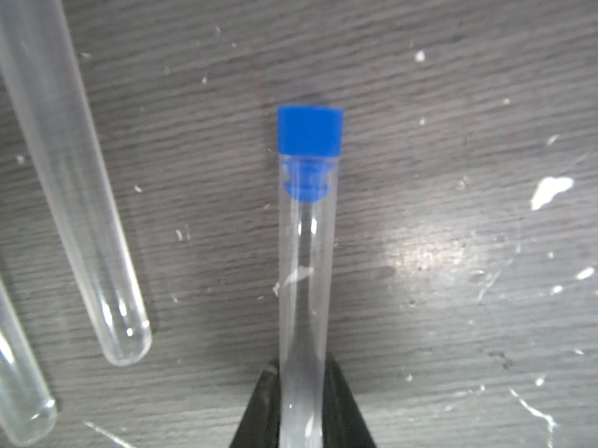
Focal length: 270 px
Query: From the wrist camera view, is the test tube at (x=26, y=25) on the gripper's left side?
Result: Yes
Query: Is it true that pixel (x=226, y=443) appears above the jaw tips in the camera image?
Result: No
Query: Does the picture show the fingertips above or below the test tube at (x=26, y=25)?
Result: Below
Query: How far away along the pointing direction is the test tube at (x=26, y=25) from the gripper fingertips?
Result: 18 mm
